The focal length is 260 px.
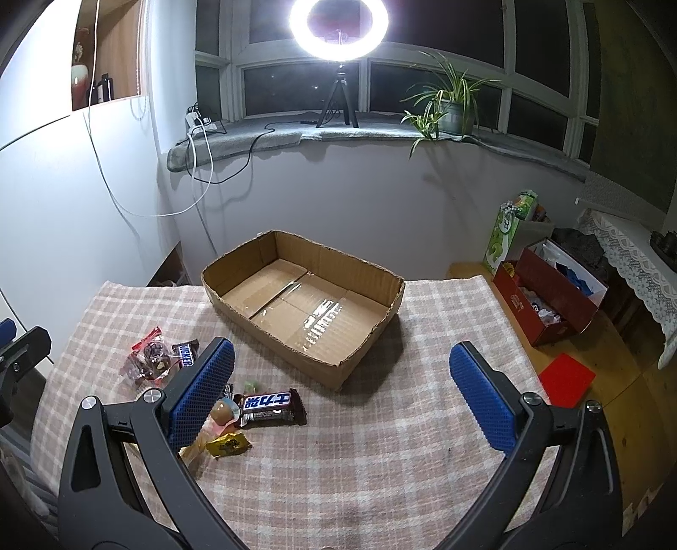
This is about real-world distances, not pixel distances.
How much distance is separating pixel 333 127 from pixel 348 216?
272 mm

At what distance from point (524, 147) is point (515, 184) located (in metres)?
0.307

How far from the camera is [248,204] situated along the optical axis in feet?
2.444

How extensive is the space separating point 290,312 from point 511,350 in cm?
33.6

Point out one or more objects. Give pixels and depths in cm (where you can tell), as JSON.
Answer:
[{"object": "ring light", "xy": [337, 25]}, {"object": "open cardboard box", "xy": [237, 313], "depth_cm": 29.0}, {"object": "potted plant", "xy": [450, 105], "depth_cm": 55.7}]

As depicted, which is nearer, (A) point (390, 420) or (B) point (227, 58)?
(A) point (390, 420)

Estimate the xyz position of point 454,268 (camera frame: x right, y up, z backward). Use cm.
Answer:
(41.7, -0.2, -89.2)

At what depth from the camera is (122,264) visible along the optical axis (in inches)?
19.55

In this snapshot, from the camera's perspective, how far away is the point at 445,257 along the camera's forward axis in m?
0.884

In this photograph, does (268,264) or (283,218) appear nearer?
(268,264)

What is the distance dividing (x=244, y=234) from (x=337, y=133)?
16.86 inches

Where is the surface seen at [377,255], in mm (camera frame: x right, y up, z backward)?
(125, 39, -869)

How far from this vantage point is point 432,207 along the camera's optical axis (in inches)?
30.22

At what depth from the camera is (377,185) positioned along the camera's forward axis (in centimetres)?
72.4

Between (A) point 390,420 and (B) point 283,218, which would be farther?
(B) point 283,218

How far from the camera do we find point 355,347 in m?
0.326

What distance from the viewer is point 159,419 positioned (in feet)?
0.178

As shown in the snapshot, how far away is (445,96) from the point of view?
1.820ft
